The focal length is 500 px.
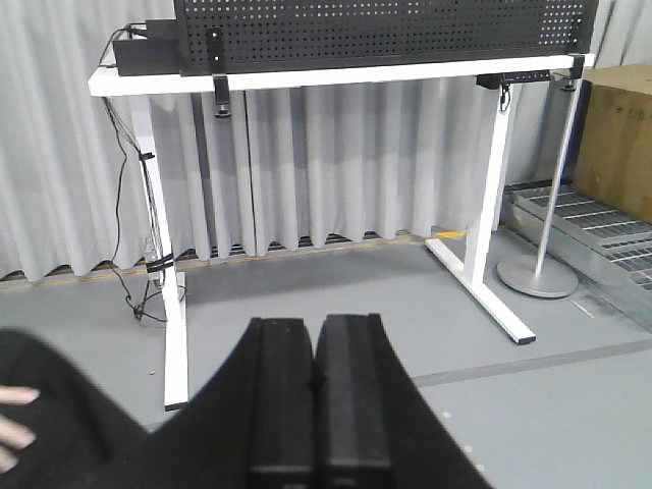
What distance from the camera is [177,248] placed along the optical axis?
1970 millimetres

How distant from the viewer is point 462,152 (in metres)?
2.066

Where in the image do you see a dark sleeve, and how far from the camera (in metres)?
(51, 429), 0.444 metres

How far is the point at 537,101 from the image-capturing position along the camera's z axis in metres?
2.215

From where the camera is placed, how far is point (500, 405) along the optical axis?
4.405 ft

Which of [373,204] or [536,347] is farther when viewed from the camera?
[373,204]

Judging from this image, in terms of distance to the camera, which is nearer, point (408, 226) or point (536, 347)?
point (536, 347)

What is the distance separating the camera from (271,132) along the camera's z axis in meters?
1.839

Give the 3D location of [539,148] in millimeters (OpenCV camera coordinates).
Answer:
(1045, -350, 2347)

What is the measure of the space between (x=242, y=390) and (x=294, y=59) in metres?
1.071

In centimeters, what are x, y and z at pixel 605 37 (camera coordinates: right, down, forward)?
(124.4, -79.8, 215.8)

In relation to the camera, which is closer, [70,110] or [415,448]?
[415,448]

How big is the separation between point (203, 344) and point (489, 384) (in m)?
0.852

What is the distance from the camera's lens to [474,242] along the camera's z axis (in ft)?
5.772

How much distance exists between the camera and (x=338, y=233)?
7.004 ft

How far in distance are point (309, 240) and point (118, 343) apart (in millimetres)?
849

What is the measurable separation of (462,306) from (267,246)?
0.783 meters

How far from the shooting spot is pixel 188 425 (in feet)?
0.242
